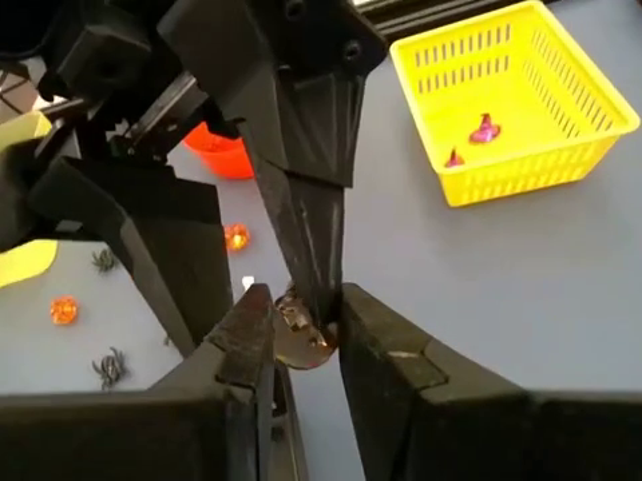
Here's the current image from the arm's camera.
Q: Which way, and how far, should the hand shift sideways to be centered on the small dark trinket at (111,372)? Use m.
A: left 0.127 meters
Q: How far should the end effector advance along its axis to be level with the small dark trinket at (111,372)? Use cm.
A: about 18.4 centimeters
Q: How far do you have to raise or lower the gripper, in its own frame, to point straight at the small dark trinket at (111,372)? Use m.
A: down 0.158 meters
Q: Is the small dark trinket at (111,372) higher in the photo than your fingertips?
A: no
